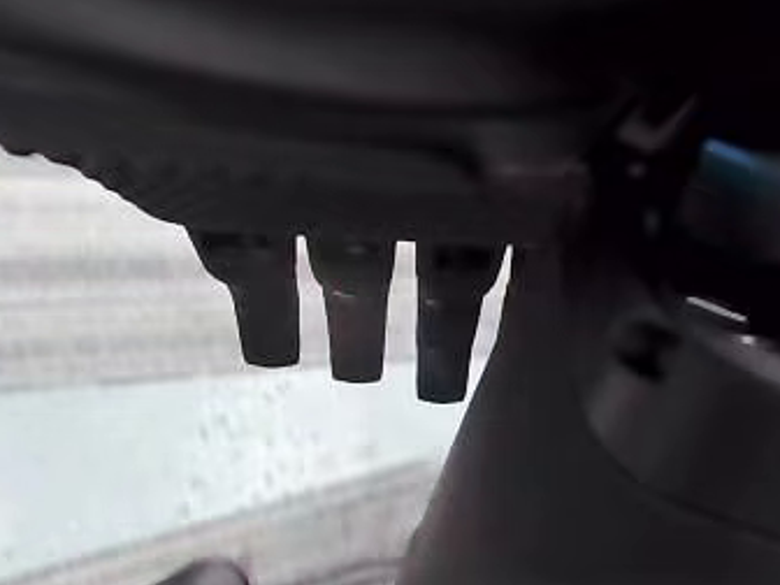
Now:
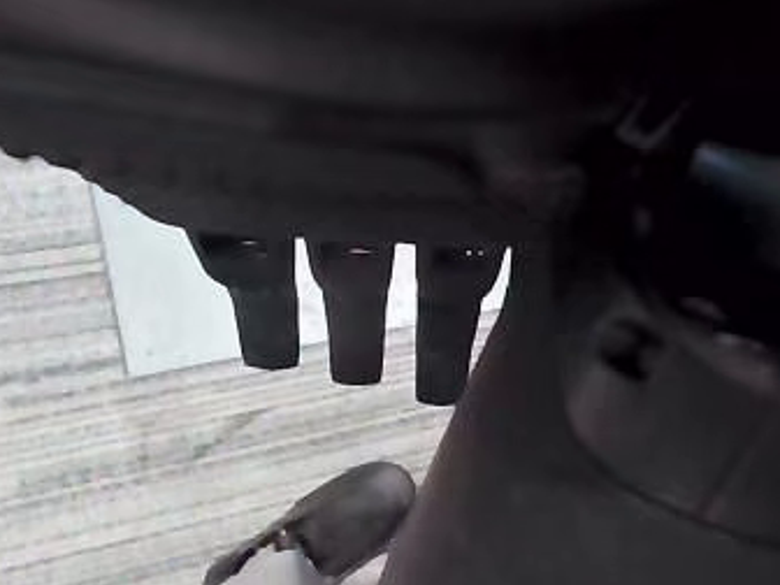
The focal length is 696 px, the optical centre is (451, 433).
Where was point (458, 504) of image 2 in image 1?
on the gripper
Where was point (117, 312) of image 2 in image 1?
moved
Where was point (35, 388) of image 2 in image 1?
moved
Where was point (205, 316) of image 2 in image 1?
moved
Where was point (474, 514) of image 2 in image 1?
on the gripper
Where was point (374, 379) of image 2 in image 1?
moved
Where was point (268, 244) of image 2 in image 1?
on the gripper
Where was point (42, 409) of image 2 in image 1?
moved
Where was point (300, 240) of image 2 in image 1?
on the gripper
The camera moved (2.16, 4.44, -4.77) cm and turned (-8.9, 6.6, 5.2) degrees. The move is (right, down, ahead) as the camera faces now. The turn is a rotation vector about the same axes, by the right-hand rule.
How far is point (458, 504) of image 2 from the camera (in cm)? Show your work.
In image 1: it moves with the camera, so can't triangulate
Depth: about 8.2 cm
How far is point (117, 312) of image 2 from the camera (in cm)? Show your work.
In image 1: it moved, so can't triangulate
Depth: about 5.7 cm
